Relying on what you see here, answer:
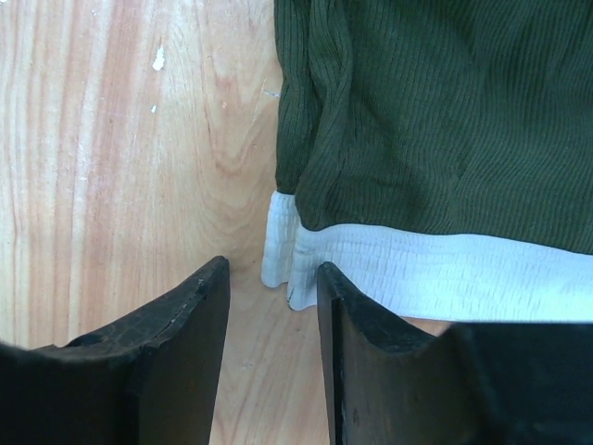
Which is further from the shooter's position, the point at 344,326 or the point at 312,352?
the point at 312,352

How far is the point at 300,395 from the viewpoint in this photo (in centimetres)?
17.4

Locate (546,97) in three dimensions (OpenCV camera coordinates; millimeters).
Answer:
(96, -48, 153)

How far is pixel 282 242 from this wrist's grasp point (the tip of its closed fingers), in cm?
1.0

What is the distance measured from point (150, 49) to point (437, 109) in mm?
103

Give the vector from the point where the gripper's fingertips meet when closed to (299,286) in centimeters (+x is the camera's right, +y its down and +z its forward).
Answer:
(1.0, 0.8, 0.8)

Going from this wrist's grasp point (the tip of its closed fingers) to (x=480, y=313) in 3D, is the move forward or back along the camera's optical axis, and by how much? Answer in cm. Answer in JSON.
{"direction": "forward", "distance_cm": 2.3}

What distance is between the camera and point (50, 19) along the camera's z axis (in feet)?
0.392

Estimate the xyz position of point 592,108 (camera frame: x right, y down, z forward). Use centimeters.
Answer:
(11.6, -4.5, 15.6)

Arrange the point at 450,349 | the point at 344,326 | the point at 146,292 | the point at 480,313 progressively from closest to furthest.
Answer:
the point at 450,349 < the point at 344,326 < the point at 146,292 < the point at 480,313

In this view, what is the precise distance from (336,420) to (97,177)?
0.355 ft

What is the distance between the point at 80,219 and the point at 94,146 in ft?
0.088

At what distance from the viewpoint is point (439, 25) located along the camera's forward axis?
0.140 meters

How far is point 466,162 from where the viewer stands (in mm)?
155

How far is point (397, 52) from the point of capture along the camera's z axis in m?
0.140

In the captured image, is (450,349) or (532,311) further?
(532,311)

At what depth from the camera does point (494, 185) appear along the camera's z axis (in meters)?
0.160

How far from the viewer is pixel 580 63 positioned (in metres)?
0.151

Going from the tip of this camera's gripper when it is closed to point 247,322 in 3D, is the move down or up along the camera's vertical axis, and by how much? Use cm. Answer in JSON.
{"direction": "down", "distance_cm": 2.3}

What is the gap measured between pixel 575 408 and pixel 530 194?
15.3cm

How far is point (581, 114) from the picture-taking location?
15.6 centimetres

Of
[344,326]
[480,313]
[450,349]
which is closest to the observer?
[450,349]

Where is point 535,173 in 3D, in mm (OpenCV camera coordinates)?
(95, -19, 159)

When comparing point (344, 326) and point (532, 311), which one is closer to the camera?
point (344, 326)

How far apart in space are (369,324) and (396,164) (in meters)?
0.084

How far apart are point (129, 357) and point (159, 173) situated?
90mm

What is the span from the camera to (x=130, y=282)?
148 millimetres
